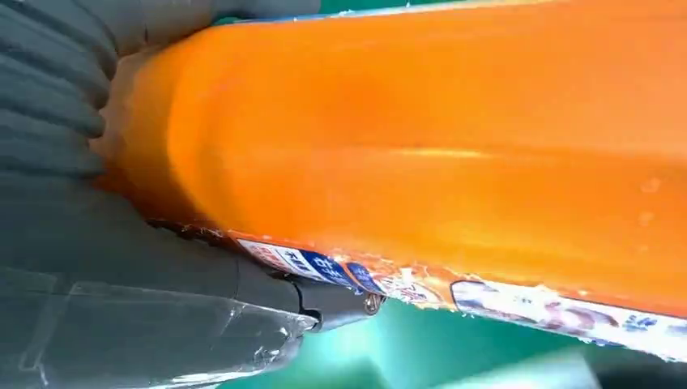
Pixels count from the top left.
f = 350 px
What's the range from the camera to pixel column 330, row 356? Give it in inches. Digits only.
17.4

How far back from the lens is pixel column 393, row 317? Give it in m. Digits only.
0.404

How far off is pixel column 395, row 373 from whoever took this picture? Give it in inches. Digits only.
19.8

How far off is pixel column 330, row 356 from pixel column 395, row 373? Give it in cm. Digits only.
12.1

